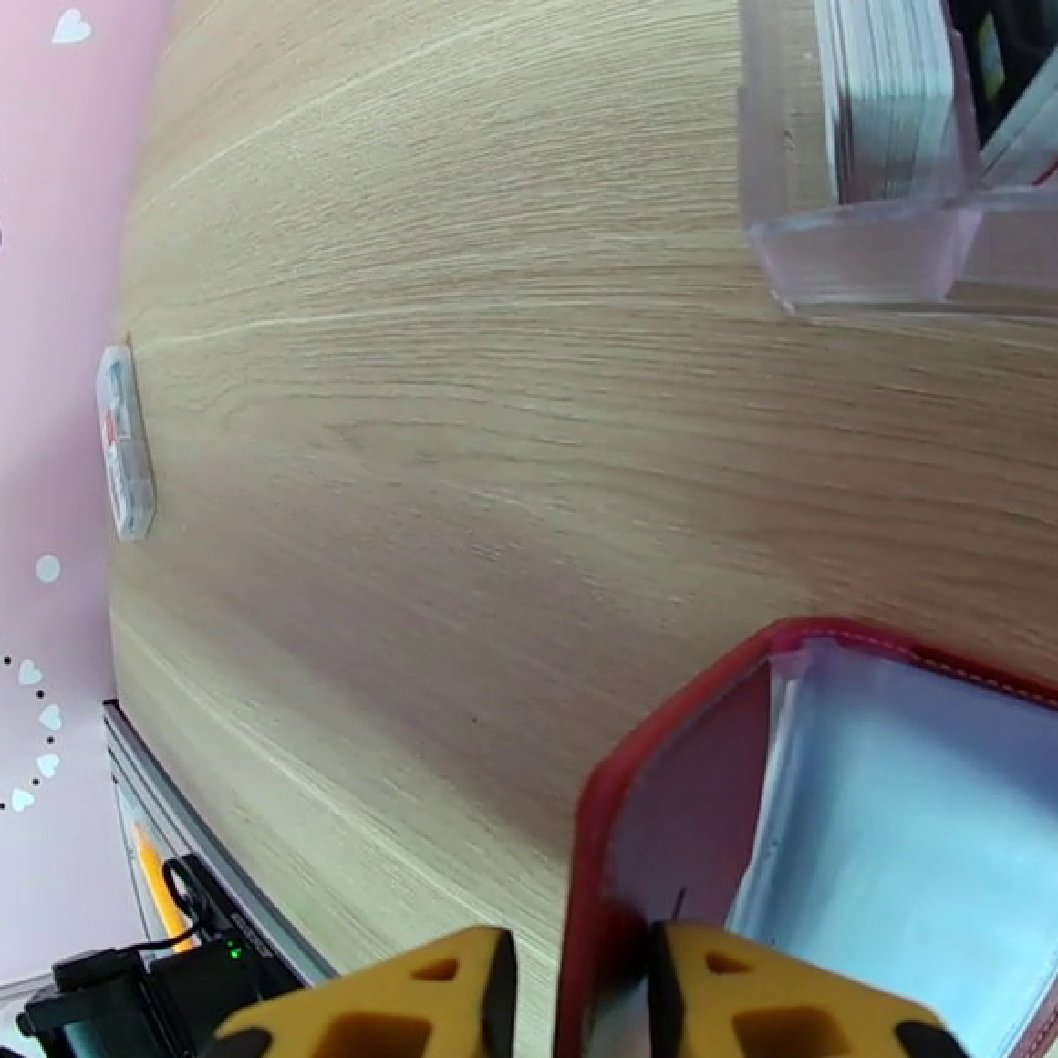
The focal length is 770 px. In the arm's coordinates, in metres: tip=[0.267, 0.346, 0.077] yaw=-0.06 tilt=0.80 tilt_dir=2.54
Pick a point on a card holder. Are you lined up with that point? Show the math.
Card holder: at (894, 810)
Where the gripper would land if lowered vertically: (713, 871)
Error right in the picture ~ 0.019 m
Error up in the picture ~ 0.003 m
Picture right, in the arm's axes = (cos(yaw), sin(yaw)) = (cos(-0.06), sin(-0.06)) = (0.998, -0.060)
Picture up, in the arm's axes = (-sin(yaw), cos(yaw)) = (0.060, 0.998)
Move = error right * picture right + error up * picture up = 0.019 * (0.998, -0.060) + 0.003 * (0.060, 0.998) = (0.019, 0.002) m
Goal = tip + move = (0.267, 0.346) + (0.019, 0.002) = (0.286, 0.348) m
Distance to move = sqrt(0.019**2 + 0.002**2) = 0.019 m
Lined up (within 0.02 m)? 0.019 < 0.02, so yes
